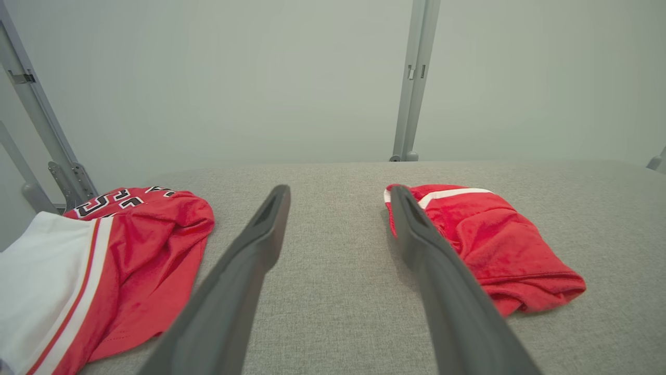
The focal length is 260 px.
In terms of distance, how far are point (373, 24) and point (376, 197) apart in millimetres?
471

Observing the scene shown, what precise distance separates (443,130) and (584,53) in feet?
1.401

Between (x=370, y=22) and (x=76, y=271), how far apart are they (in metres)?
0.688

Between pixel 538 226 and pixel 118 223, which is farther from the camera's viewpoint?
pixel 538 226

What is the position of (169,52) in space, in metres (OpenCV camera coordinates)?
(-0.403, -0.314, 0.616)

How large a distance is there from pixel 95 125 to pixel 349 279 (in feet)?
2.797

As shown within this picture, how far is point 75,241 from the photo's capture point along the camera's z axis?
0.239m

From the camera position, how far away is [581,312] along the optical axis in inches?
8.83

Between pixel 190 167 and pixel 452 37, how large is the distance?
82.4 cm

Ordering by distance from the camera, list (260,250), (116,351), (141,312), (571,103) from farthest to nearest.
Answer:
(571,103)
(141,312)
(116,351)
(260,250)

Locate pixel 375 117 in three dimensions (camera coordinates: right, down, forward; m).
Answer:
(0.123, -0.178, 0.732)

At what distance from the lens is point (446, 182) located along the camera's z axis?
1.351 ft

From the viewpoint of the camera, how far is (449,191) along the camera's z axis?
31.5cm

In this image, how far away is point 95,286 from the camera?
21.9cm

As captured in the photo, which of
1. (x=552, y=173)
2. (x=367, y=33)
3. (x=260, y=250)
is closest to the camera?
(x=260, y=250)

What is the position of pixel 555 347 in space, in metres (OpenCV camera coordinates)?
(0.185, 0.140, 0.202)

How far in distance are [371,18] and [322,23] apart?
0.119 m

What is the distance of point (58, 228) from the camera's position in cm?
24.0

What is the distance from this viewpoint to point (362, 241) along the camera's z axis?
0.967ft

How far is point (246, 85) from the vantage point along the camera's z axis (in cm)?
66.8

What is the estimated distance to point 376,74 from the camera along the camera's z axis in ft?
2.206
